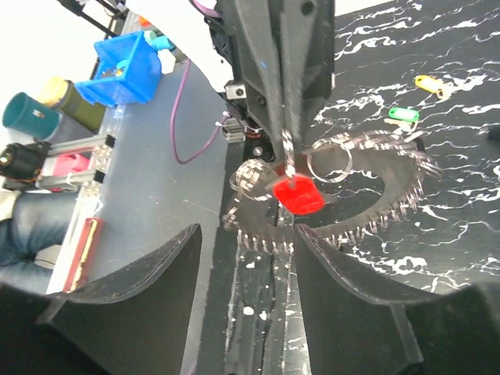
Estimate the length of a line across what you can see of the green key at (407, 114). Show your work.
True size ≈ 4.8 cm
Edge pixels: (389, 111), (418, 117)
Apparent size = √((418 - 389)² + (117 - 111)²) = 30 px
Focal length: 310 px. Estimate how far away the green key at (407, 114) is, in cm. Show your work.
Depth = focal length · true size / apparent size = 310 · 4.8 / 30 = 49.6 cm
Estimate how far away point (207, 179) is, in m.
0.664
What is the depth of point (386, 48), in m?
0.590
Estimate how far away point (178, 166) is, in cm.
71.6
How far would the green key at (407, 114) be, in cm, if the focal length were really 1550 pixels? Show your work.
Depth = focal length · true size / apparent size = 1550 · 4.8 / 30 = 248.0 cm
